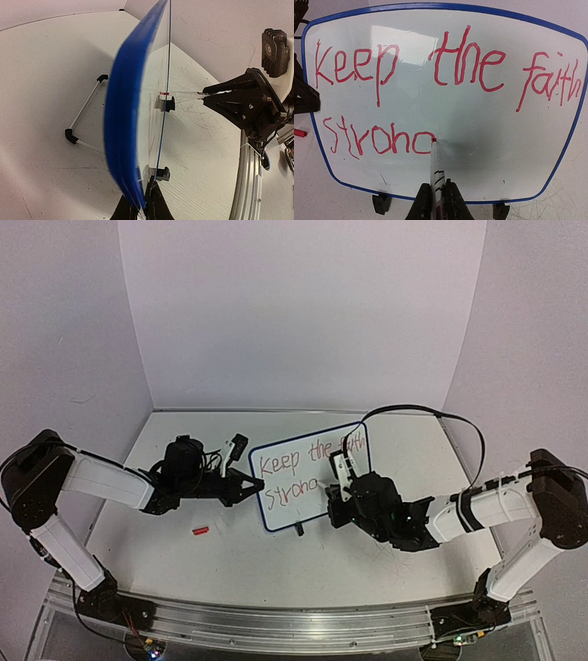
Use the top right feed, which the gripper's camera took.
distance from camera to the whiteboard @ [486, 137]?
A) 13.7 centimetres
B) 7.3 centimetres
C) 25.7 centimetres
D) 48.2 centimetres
A) 13.7 centimetres
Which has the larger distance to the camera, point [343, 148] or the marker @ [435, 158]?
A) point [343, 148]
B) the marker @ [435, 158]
A) point [343, 148]
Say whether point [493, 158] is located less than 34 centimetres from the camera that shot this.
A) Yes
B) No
A) Yes
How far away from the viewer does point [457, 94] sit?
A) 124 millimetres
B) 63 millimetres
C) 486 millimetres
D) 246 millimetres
A) 124 millimetres
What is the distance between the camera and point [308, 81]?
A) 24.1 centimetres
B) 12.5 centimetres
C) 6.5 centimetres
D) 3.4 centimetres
B) 12.5 centimetres
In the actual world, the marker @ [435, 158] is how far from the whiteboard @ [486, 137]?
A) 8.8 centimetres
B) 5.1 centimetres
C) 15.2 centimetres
B) 5.1 centimetres
